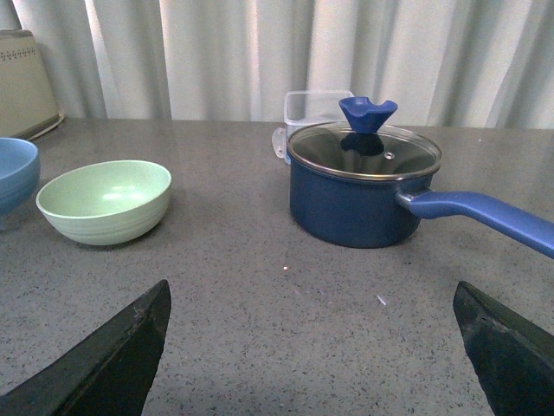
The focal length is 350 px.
To reach the dark navy saucepan starting at the long handle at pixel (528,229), which would be the wrong way to move in the image, right or left? -> Right.
If a divider is placed between the dark navy saucepan and the long handle, on which side of it in the image does the dark navy saucepan end up, left or right? -> Left.
If an object at the centre and the green bowl at pixel (100,204) were listed from right to left, would the green bowl at pixel (100,204) be listed after or before the centre object? -> After.
